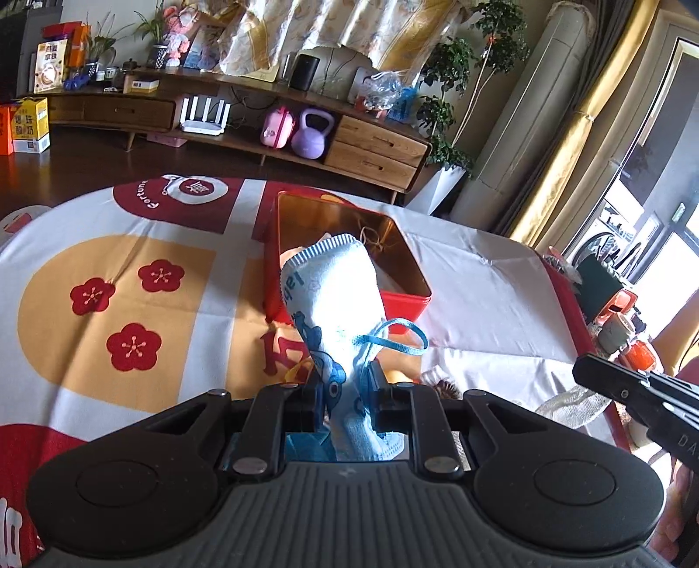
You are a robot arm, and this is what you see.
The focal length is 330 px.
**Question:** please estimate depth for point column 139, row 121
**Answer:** ~1251 millimetres.

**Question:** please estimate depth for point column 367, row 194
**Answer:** ~1865 millimetres.

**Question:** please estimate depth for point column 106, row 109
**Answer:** ~1145 millimetres.

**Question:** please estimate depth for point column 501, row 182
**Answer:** ~1684 millimetres.

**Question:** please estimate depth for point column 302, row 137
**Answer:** ~1517 millimetres.

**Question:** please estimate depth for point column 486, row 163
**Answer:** ~1714 millimetres.

